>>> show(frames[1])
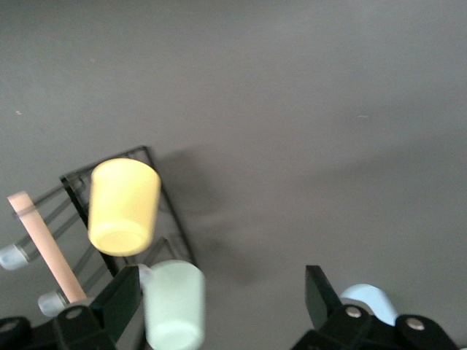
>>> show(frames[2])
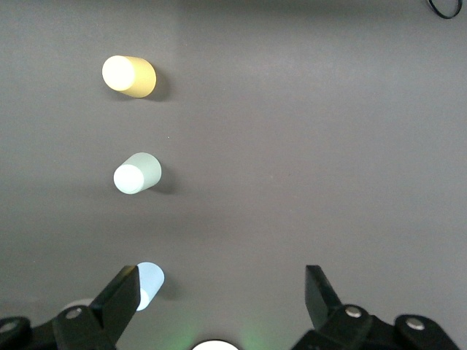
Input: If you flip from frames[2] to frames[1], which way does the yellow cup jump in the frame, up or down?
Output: down
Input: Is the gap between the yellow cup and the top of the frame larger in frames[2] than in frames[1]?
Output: no
